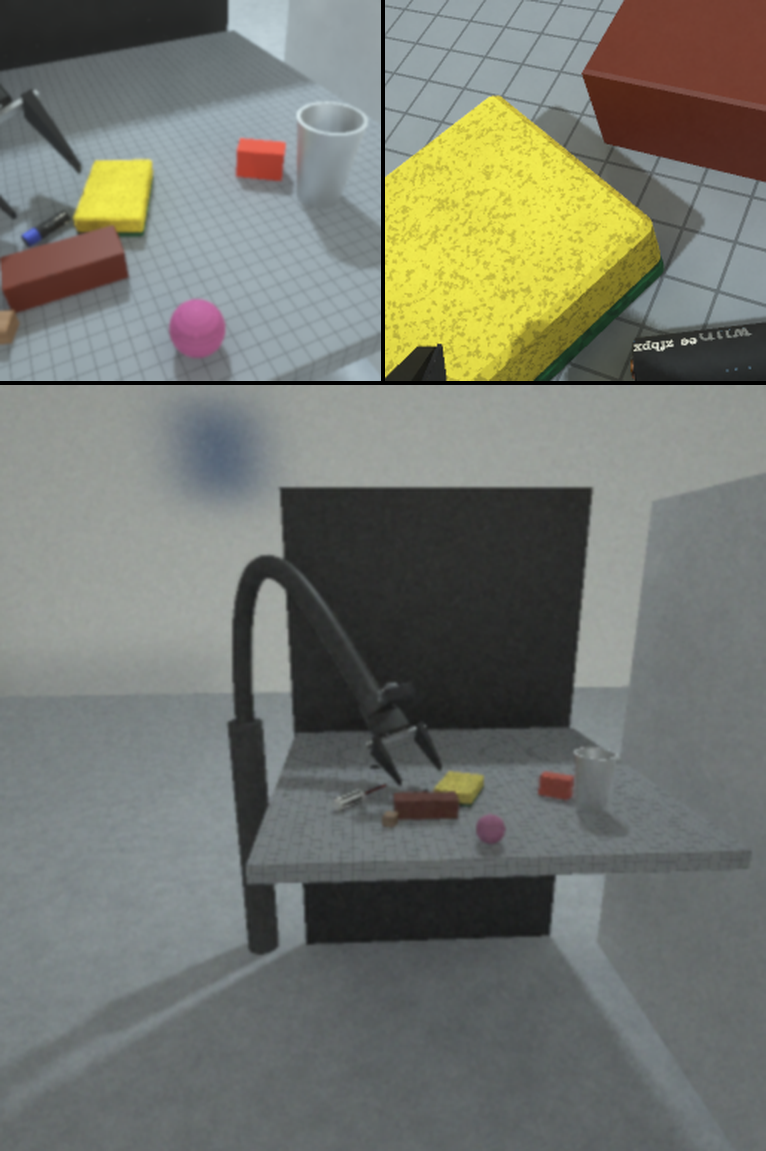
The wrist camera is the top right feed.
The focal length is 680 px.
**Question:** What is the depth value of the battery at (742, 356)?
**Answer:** Estimated at 149mm.

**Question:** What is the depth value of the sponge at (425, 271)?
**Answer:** Estimated at 168mm.

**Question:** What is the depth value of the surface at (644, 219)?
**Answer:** Estimated at 162mm.

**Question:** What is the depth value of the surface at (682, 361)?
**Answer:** Estimated at 152mm.

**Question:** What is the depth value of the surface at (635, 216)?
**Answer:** Estimated at 163mm.

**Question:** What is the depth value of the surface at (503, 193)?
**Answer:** Estimated at 176mm.

